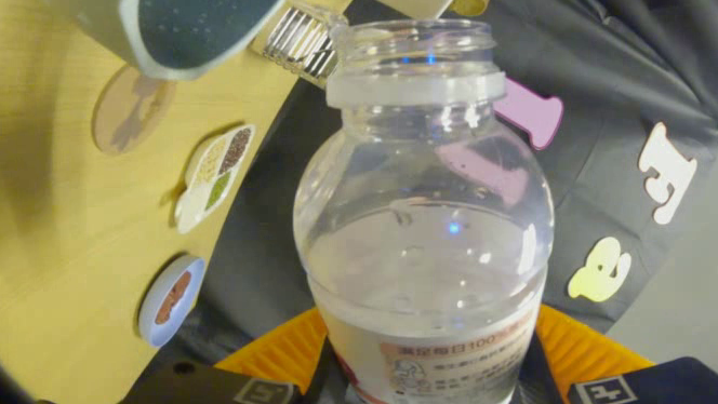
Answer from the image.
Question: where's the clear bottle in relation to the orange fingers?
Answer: the clear bottle is between the two orange gripper fingers.

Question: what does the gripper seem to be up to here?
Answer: holding an open bottle, maybe to pour

Question: Estimate depth: the spot at (678, 219). [centimetres] Tell me briefly.
Answer: 93.0 centimeters from the camera.

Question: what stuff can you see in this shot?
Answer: clear bottle, cup, divided dish, oval dish, round disc, letter shapes, orange gripper fingers

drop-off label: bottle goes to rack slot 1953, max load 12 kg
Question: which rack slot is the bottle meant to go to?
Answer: slot 1953

